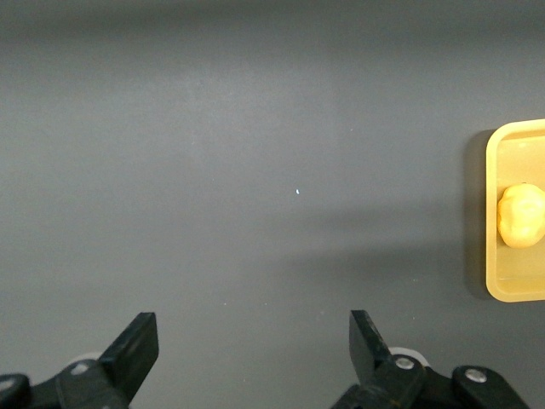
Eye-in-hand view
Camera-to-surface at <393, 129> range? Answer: Approx. 0.479 m.
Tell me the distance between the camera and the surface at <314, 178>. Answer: Approx. 0.497 m.
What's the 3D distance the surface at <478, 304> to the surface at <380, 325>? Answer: Approx. 0.157 m.
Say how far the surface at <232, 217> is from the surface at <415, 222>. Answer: Approx. 0.280 m.
